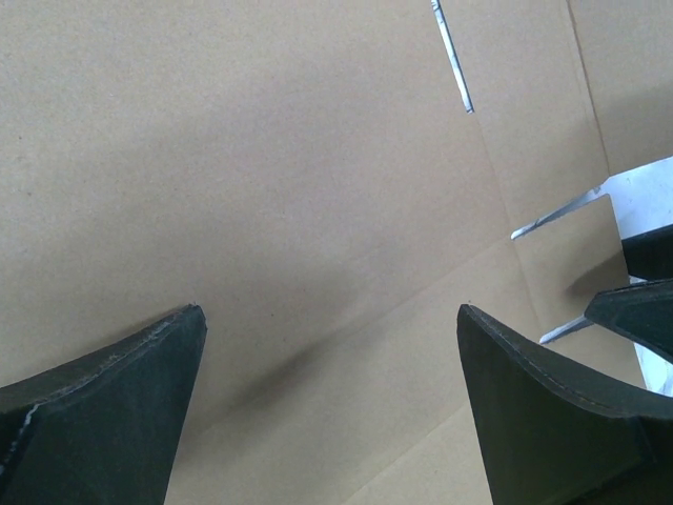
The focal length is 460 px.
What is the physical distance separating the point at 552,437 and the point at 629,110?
22.7 centimetres

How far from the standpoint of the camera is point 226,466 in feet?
0.527

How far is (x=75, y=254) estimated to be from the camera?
136mm

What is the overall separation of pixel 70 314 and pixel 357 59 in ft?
0.433

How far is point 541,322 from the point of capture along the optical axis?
227mm

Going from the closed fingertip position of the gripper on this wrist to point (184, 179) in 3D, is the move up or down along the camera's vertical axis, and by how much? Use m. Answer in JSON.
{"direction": "up", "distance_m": 0.044}

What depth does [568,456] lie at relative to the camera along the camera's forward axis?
7.4 cm

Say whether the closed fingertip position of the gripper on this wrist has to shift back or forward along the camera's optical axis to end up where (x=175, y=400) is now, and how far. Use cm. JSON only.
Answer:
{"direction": "back", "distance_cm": 2.4}

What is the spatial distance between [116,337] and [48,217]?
40mm

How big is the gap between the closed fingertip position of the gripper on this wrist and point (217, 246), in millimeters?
44

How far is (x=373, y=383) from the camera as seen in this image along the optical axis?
7.33 inches

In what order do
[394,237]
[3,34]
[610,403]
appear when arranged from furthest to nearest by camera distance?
[394,237]
[3,34]
[610,403]

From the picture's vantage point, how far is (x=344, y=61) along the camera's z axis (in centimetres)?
17.2

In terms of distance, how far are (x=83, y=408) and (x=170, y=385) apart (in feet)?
0.132

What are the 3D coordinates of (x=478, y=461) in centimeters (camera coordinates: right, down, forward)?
(6.9, 10.1, 21.5)

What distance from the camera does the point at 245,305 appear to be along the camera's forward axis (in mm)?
161

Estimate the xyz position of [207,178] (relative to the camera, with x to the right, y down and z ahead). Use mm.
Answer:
(-43, -25, 152)

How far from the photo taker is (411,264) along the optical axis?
19.1cm

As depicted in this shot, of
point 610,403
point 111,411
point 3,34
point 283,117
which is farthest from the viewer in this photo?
point 283,117

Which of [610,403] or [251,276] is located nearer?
[610,403]

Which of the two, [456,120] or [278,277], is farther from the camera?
[456,120]

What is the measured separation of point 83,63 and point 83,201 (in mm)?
40

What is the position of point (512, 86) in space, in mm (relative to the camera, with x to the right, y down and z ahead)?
(82, -77, 209)

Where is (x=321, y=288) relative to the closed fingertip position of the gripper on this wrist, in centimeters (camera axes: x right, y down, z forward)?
(-0.3, -0.7, 2.4)

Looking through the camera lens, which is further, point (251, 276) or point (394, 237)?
point (394, 237)

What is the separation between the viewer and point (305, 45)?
16.5 cm
